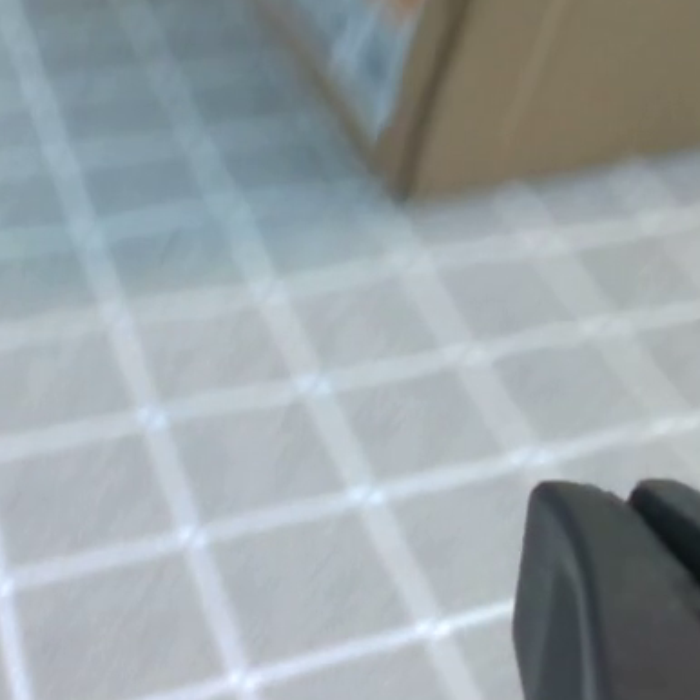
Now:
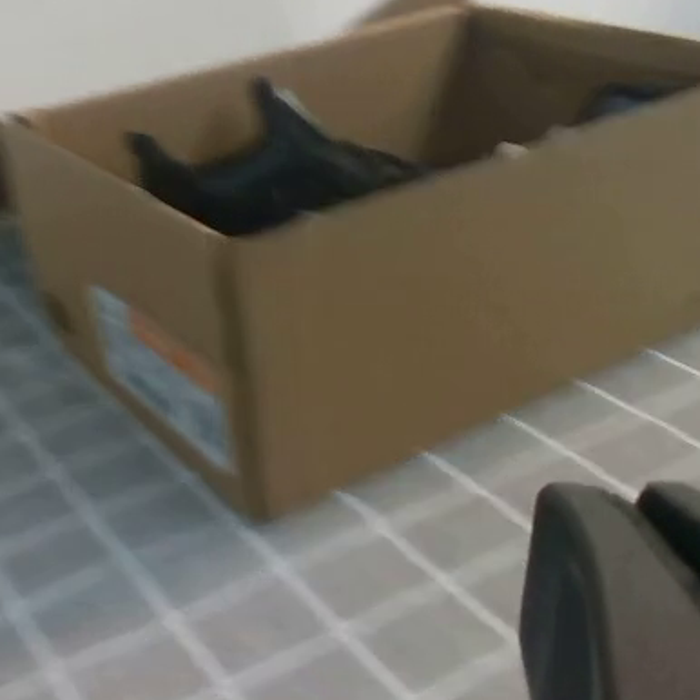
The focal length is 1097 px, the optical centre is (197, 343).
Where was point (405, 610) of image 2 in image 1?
[552, 351]
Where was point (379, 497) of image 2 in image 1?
[553, 205]
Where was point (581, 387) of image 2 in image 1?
out of view
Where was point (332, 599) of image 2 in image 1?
[465, 315]
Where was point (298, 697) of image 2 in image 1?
[397, 421]
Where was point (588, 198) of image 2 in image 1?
out of view
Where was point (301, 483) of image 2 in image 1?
[464, 164]
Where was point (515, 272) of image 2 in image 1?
out of view
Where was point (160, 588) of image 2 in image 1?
[259, 248]
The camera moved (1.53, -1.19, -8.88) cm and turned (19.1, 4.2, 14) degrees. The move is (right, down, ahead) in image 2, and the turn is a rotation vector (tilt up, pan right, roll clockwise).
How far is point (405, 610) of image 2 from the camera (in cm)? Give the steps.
Match in image 1: (552, 351)
Lens distortion: small
Without the rotation = (552, 351) rotated by (-19.1, -4.2, -14) degrees = (516, 642)
Shift in x = 516 − 405 = 111 px
Pixels from centre = 516 − 197 = 319 px
Depth = (focal length × move right − pixels from centre × move ahead) ÷ shift = (1097 × 1.53 − 319 × (-8.88)) ÷ 111 = (1678.41 − (-2832.72)) ÷ 111 = 4511.13 ÷ 111 = 40.6 cm
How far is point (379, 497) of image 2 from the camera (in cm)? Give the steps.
Match in image 1: (553, 205)
Lens distortion: small
Without the rotation = (553, 205) rotated by (-19.1, -4.2, -14) degrees = (468, 498)
Shift in x = 468 − 379 = 89 px
Pixels from centre = 468 − 197 = 271 px
Depth = (focal length × move right − pixels from centre × move ahead) ÷ shift = (1097 × 1.53 − 271 × (-8.88)) ÷ 89 = (1678.41 − (-2406.48)) ÷ 89 = 4084.89 ÷ 89 = 45.9 cm
